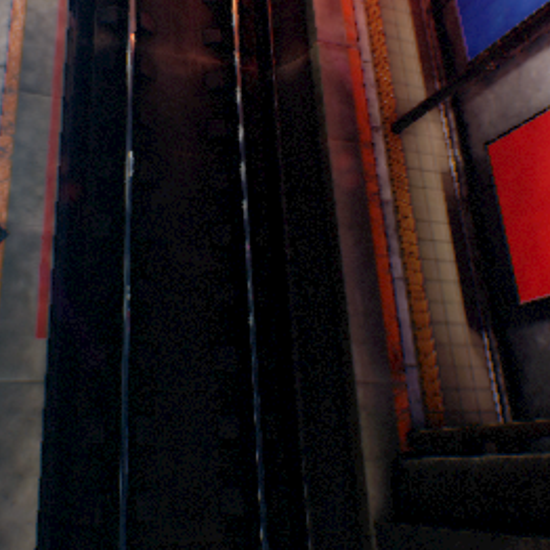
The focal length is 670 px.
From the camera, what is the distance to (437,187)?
1219 cm

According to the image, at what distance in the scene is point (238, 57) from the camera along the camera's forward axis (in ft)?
39.5

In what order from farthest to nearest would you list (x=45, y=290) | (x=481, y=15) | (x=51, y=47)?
(x=481, y=15) > (x=51, y=47) > (x=45, y=290)

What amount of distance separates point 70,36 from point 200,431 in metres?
6.56

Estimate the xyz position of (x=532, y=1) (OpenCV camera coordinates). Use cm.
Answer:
(396, -428, 1016)

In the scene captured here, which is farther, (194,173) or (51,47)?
(194,173)

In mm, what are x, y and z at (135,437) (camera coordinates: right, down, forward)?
(-2018, 2230, 9889)

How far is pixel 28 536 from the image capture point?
7986mm

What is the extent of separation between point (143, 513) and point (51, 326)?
285 cm

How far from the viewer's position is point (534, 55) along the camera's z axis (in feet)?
36.1

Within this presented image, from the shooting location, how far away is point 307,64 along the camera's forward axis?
1224 cm

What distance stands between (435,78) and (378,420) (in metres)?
6.64

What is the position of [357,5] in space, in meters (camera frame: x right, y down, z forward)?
(1.60, -5.28, 12.55)

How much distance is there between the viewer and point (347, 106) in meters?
11.8

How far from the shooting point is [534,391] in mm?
11040

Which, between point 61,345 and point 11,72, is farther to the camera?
point 61,345

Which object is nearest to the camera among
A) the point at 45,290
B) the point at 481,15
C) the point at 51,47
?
the point at 45,290

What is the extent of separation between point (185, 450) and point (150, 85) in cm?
609

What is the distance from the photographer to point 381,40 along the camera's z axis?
1255cm

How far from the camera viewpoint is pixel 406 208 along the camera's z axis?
38.4 feet

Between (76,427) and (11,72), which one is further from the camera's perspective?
(76,427)

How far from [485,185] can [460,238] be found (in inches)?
40.1

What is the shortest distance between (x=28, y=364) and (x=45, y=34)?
15.9 ft
